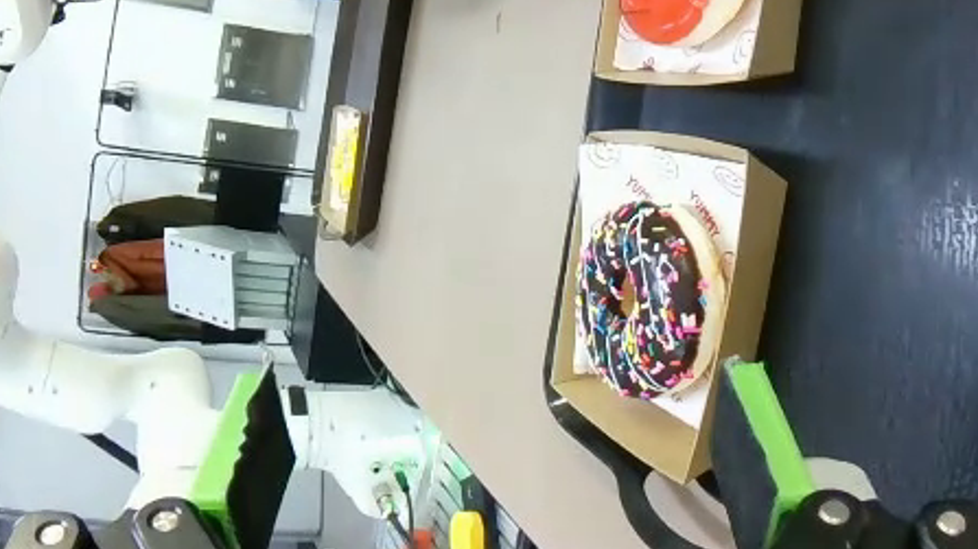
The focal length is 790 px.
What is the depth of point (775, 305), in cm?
32.4
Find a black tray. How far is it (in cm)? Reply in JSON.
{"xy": [920, 134], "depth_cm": 26.6}
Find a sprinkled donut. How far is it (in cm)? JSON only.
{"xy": [650, 289], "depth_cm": 35.0}
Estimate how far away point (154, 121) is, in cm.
433.6
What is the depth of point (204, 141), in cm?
444.7
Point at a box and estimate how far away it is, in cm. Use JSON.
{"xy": [758, 49], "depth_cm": 32.3}
